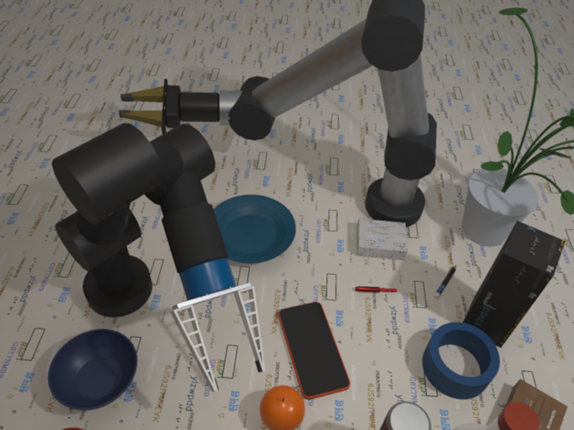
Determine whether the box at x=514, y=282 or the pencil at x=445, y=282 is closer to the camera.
the box
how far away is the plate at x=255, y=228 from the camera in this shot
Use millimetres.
971 mm
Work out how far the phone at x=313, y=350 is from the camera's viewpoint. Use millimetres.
805 mm
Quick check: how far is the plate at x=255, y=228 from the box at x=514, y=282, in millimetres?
456 mm
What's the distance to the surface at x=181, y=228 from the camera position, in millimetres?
666 mm
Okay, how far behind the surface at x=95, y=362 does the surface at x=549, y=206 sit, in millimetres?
265 mm
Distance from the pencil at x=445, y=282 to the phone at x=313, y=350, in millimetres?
269 mm
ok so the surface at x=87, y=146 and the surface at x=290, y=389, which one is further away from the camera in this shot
the surface at x=290, y=389
